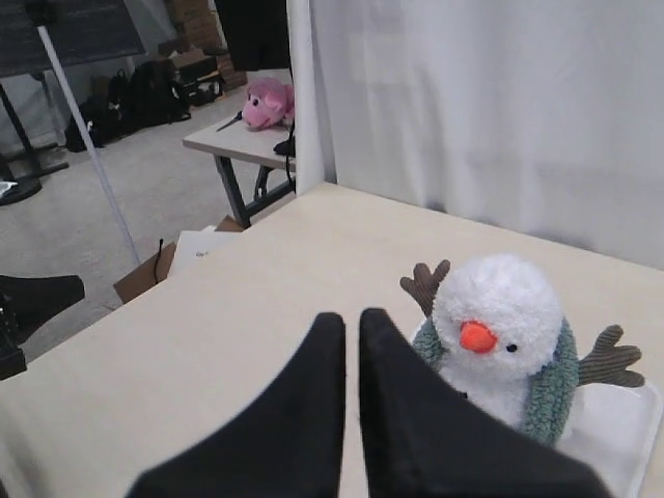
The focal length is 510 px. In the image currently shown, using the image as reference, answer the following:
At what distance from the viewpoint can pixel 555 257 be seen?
0.723m

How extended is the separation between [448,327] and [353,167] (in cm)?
57.8

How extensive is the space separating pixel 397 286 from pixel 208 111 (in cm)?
398.6

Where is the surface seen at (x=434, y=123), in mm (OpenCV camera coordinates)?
(161, -163, 802)

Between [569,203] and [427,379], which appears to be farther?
[569,203]

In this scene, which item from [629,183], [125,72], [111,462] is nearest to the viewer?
[111,462]

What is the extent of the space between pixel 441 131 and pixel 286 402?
2.514ft

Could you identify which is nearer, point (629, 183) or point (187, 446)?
point (187, 446)

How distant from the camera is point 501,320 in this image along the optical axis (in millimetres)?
404

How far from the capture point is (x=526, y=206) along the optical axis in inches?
30.26

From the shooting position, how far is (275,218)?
948 millimetres

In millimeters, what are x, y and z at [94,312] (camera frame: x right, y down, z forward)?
(-968, 347, 2112)

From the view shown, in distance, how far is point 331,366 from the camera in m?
0.089

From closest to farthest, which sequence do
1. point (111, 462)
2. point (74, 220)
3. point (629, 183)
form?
point (111, 462) → point (629, 183) → point (74, 220)

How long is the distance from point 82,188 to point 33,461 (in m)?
3.051

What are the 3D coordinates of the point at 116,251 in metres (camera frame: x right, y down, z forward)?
(-1.056, 0.115, 2.531)

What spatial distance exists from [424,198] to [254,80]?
723 millimetres

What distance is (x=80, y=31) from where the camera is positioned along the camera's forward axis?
54.20 inches

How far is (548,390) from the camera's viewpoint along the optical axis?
41.1 cm

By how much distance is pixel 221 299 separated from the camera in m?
0.761

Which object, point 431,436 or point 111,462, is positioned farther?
point 111,462

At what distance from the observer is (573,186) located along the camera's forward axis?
2.308 ft

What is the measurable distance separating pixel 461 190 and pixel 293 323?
0.354 metres
